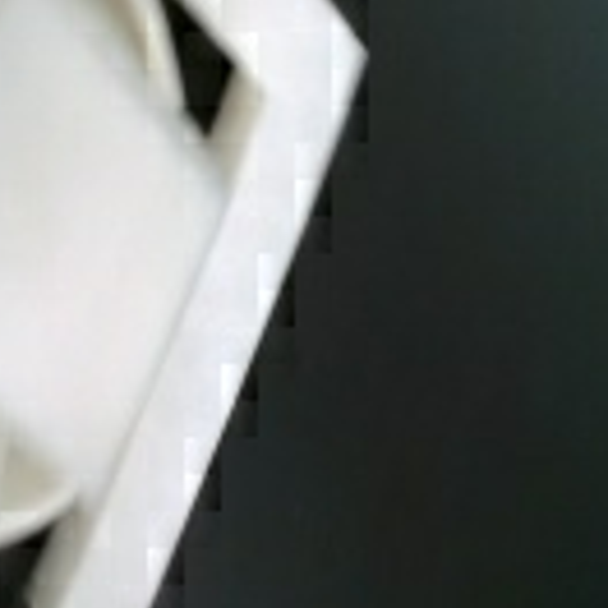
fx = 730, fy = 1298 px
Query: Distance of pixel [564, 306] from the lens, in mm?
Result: It's 255 millimeters away.
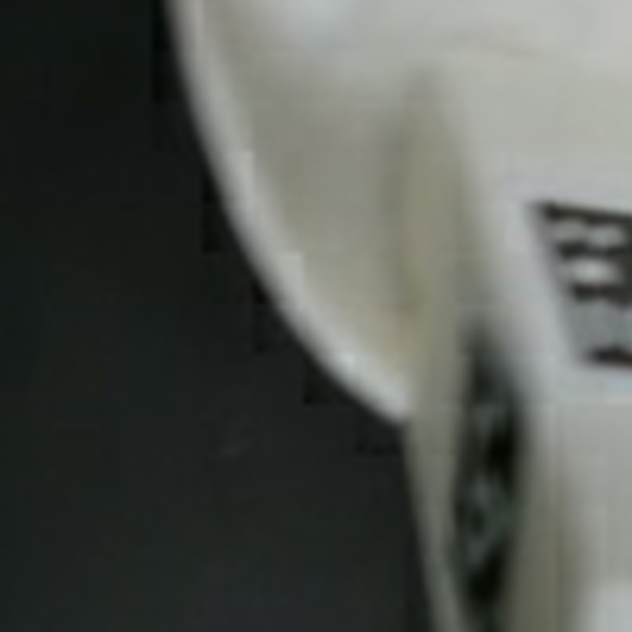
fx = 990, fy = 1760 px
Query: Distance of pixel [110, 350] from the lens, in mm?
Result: It's 179 millimeters away.
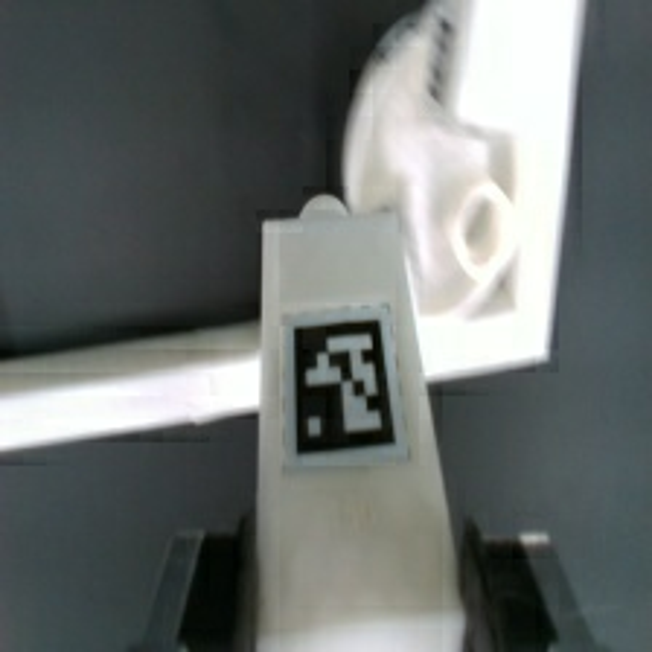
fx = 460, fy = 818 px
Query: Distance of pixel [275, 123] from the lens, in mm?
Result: It's 275 millimeters away.
